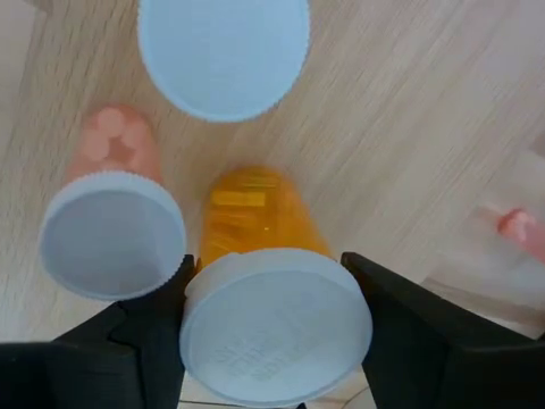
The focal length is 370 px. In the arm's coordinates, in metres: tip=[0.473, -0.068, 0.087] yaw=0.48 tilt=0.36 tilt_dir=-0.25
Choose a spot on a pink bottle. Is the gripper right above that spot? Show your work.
Pink bottle: at (111, 194)
Going straight down, the gripper lands at: (265, 272)
Offset right in the picture ≈ -0.036 m
Offset up in the picture ≈ 0.045 m
Picture right, in the arm's axes = (cos(yaw), sin(yaw)) = (cos(0.48), sin(0.48)) = (0.887, 0.462)
Picture up, in the arm's axes = (-sin(yaw), cos(yaw)) = (-0.462, 0.887)
Move = offset right · picture right + offset up · picture up = -0.036 · (0.887, 0.462) + 0.045 · (-0.462, 0.887) = (-0.053, 0.023) m
New position = tip + move = (0.473, -0.068) + (-0.053, 0.023) = (0.420, -0.045) m
Distance to move = √((-0.053)² + 0.023²) = 0.058 m
Lined up (within 0.02 m)? 0.058 ≥ 0.02, so no
